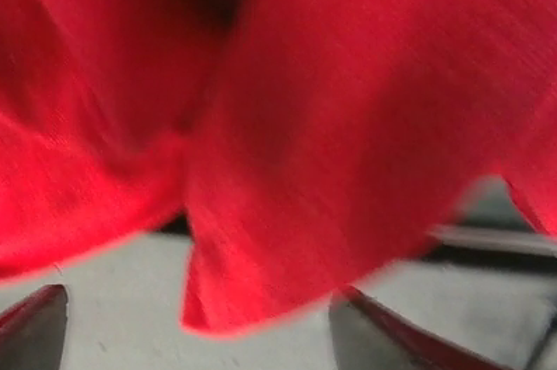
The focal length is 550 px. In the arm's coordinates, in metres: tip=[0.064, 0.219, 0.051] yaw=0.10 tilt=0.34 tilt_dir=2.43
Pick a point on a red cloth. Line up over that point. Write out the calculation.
Red cloth: pixel (3, 76)
Where the gripper would land: (197, 298)
Error right in the picture ~ -0.033 m
Error up in the picture ~ 0.066 m
Picture right, in the arm's axes = (cos(yaw), sin(yaw)) = (cos(0.10), sin(0.10)) = (0.995, 0.100)
Picture up, in the arm's axes = (-sin(yaw), cos(yaw)) = (-0.100, 0.995)
Move = error right * picture right + error up * picture up = -0.033 * (0.995, 0.100) + 0.066 * (-0.100, 0.995) = (-0.039, 0.062) m
Target = tip + move = (0.064, 0.219) + (-0.039, 0.062) = (0.025, 0.281) m
Length of the move = sqrt((-0.039)**2 + 0.062**2) = 0.073 m
Lined up to begin with (within 0.02 m)? 0.073 >= 0.02, so no
